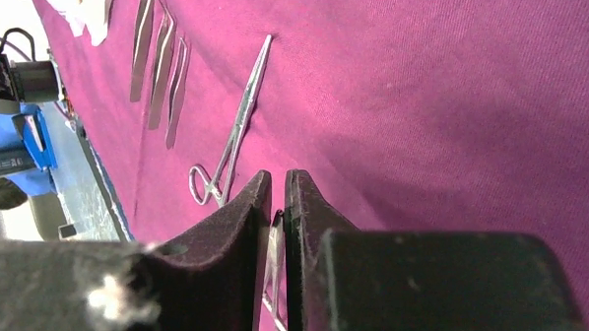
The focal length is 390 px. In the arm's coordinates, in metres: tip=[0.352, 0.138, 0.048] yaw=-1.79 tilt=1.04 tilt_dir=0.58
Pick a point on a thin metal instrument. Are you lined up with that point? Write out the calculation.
Thin metal instrument: pixel (178, 80)
Going straight down, the gripper lands at: (333, 161)
Error right in the image ≈ -0.150 m
Error up in the image ≈ 0.022 m
Image right, in the arm's axes = (cos(yaw), sin(yaw)) = (cos(-1.79), sin(-1.79)) = (-0.217, -0.976)
Image up, in the arm's axes = (-sin(yaw), cos(yaw)) = (0.976, -0.217)
Move = error right · image right + error up · image up = -0.150 · (-0.217, -0.976) + 0.022 · (0.976, -0.217) = (0.054, 0.142) m
Target = tip + move = (0.352, 0.138) + (0.054, 0.142) = (0.406, 0.280) m
Distance to move = √(0.054² + 0.142²) = 0.152 m
Lined up (within 0.02 m)? 0.152 ≥ 0.02, so no
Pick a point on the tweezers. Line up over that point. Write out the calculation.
Tweezers: pixel (146, 1)
Going straight down, the gripper lands at: (333, 161)
Error right in the image ≈ -0.195 m
Error up in the image ≈ 0.078 m
Image right, in the arm's axes = (cos(yaw), sin(yaw)) = (cos(-1.79), sin(-1.79)) = (-0.217, -0.976)
Image up, in the arm's axes = (-sin(yaw), cos(yaw)) = (0.976, -0.217)
Move = error right · image right + error up · image up = -0.195 · (-0.217, -0.976) + 0.078 · (0.976, -0.217) = (0.118, 0.173) m
Target = tip + move = (0.352, 0.138) + (0.118, 0.173) = (0.470, 0.311) m
Distance to move = √(0.118² + 0.173²) = 0.209 m
Already lined up (within 0.02 m)? 0.209 ≥ 0.02, so no
